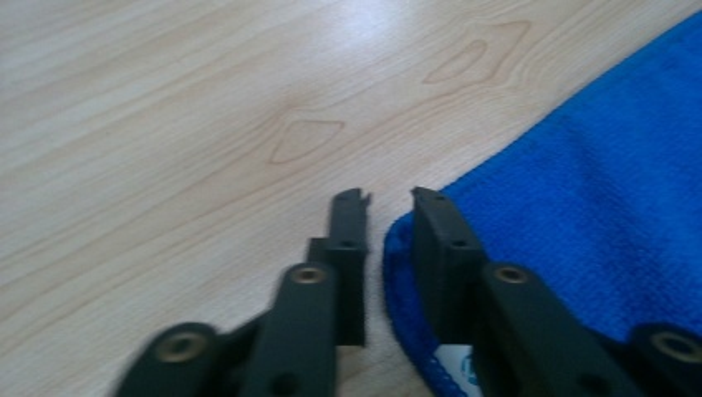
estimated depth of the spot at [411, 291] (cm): 9.0
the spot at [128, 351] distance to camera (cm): 10.2
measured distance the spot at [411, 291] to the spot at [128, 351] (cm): 8.2
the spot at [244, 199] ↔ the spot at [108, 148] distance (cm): 5.9
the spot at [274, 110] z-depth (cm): 14.0
